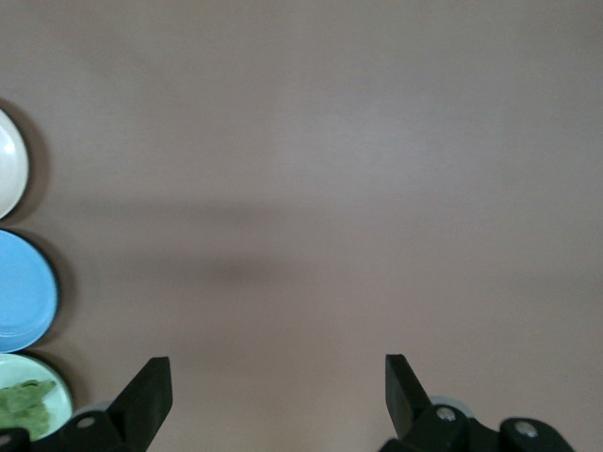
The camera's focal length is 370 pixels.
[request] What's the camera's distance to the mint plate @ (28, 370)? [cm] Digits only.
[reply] 57.4
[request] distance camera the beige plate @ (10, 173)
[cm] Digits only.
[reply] 52.2
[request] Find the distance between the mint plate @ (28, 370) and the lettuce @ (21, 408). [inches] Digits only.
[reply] 2.7
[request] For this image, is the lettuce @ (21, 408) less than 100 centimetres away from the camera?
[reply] yes
